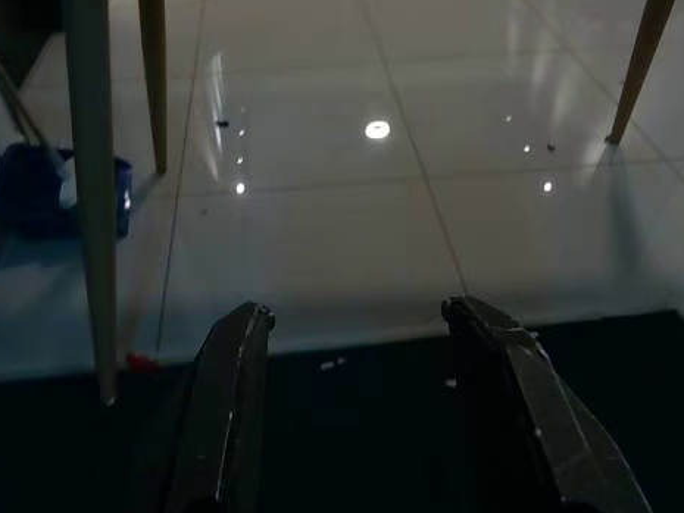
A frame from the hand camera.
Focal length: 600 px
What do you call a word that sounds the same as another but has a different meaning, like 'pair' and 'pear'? Such a word is called a homophone.
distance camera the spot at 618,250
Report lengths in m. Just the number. 1.196
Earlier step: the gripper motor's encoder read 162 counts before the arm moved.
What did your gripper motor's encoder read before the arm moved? 162 counts
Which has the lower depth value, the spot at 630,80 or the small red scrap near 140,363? small red scrap near 140,363
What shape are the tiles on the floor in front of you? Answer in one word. Rectangular
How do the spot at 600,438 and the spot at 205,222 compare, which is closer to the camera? spot at 600,438
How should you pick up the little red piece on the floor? Close the gripper tips gently around it, keeping clear of the leg beside it.
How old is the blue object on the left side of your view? I can't tell its age from a photo.
